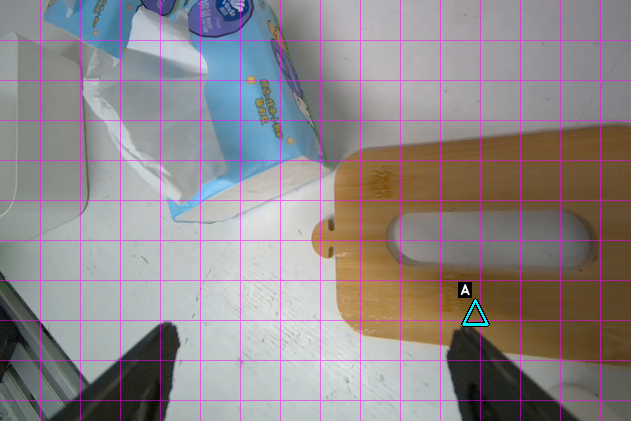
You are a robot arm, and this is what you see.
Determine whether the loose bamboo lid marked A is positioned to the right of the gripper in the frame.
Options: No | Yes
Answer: Yes
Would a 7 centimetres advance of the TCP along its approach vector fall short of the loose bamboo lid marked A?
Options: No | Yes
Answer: No
